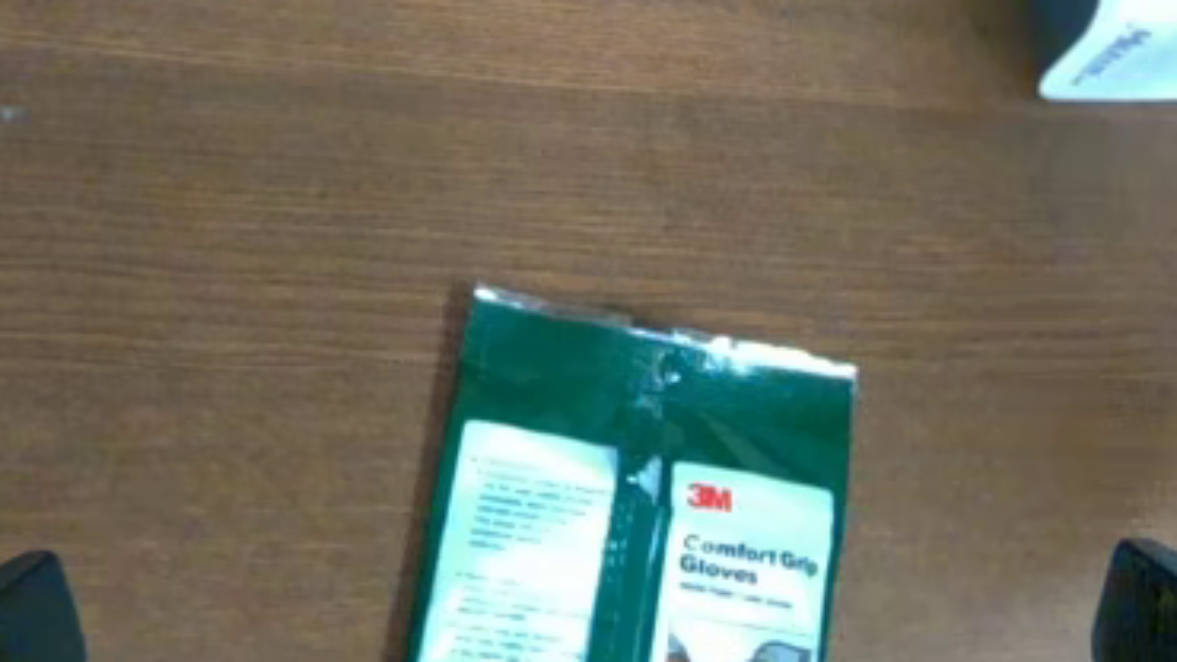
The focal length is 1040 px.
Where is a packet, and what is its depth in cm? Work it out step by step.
Position in the image: (637, 514)
Opposite edges: (428, 546), (826, 619)
Apparent size = sqrt((826 - 428)^2 + (619 - 546)^2) = 405 px
Actual size: about 13.4 cm
Distance = focal length * actual size / apparent size = 1040 * 13.4 / 405 = 34.4 cm
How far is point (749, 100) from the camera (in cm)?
39.4
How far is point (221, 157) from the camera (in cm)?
34.9
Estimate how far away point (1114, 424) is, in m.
0.390
